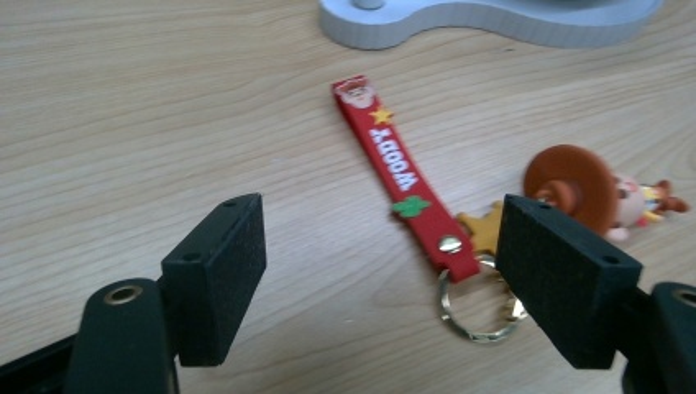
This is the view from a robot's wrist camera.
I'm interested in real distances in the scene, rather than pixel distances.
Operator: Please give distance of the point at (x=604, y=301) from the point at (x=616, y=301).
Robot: 2 millimetres
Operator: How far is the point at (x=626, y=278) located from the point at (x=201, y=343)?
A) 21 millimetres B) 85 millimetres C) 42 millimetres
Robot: B)
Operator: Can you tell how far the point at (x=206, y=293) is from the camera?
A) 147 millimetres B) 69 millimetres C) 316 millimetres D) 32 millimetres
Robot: B)
